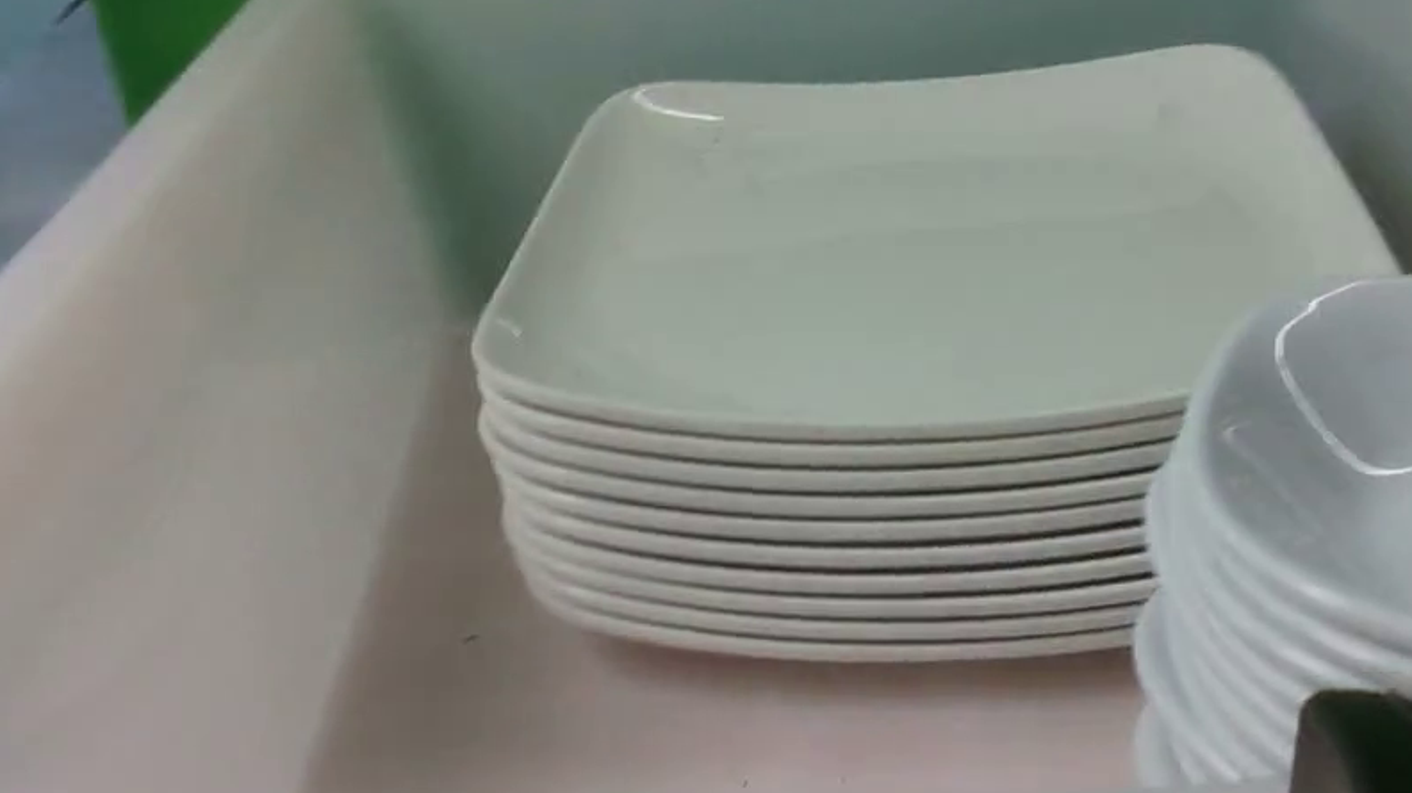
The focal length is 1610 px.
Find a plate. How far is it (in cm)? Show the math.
Location: (908, 261)
Edges: (502, 283), (1370, 221)
Apparent span = sqrt((1370 - 502)^2 + (283 - 221)^2) = 870 px
Real span: about 23.5 cm
Distance from the camera = focal length * real span / apparent span = 1610 * 23.5 / 870 = 43.5 cm
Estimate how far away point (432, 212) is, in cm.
58.8
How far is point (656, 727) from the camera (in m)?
0.40
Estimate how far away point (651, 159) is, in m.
0.53
